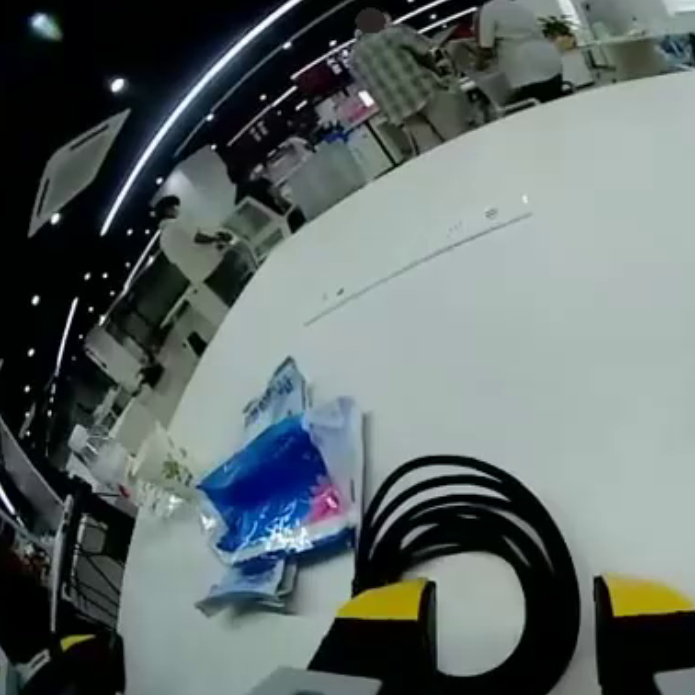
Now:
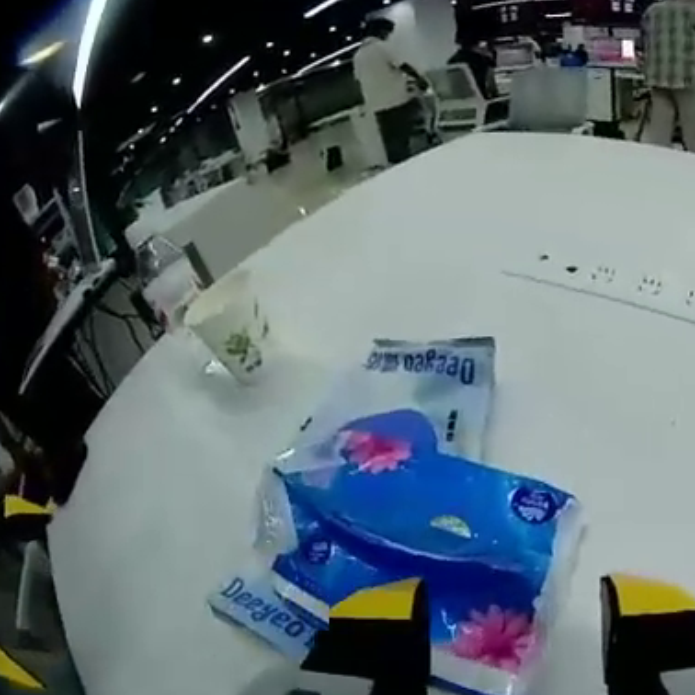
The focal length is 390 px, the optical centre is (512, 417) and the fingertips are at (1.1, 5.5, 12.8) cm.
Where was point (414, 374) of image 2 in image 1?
[266, 408]
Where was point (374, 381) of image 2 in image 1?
[249, 431]
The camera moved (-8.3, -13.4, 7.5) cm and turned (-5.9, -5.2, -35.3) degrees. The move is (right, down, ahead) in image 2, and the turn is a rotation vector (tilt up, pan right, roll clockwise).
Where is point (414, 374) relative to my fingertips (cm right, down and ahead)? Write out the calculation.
In image 1: (266, 408)
Lens distortion: too large to triangulate
Depth ≈ 24.7 cm
Right of the camera ≈ -6.4 cm
Down from the camera ≈ -2.8 cm
Offset = (right, down, depth) − fingertips = (-6.4, -2.8, 24.7) − (1.1, 5.5, 12.8) = (-7.5, -8.3, 11.9) cm
Between the fingers? no
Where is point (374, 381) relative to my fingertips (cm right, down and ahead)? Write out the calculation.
In image 1: (249, 431)
Lens distortion: too large to triangulate
Depth ≈ 25.1 cm
Right of the camera ≈ -9.4 cm
Down from the camera ≈ -2.4 cm
Offset = (right, down, depth) − fingertips = (-9.4, -2.4, 25.1) − (1.1, 5.5, 12.8) = (-10.5, -7.9, 12.3) cm
Between the fingers? no
